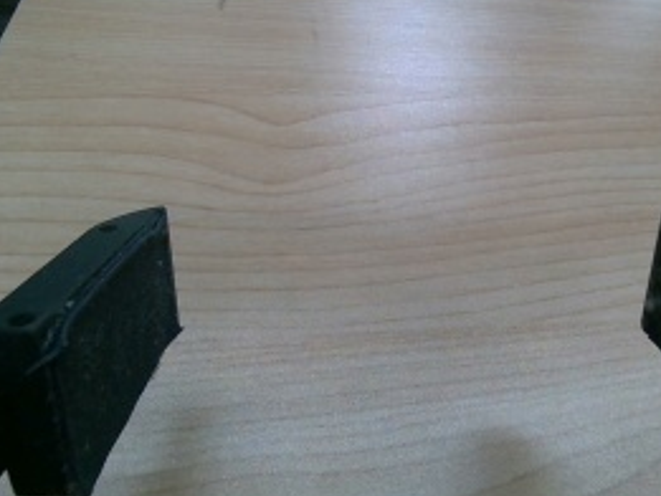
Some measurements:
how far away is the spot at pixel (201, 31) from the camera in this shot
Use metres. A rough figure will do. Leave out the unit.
0.23

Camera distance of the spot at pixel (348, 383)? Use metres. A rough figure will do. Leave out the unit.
0.14

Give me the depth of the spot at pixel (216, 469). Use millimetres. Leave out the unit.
127

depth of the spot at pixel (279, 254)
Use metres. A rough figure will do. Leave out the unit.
0.16

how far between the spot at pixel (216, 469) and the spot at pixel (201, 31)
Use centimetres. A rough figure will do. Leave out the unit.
18

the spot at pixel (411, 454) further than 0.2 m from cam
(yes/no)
No

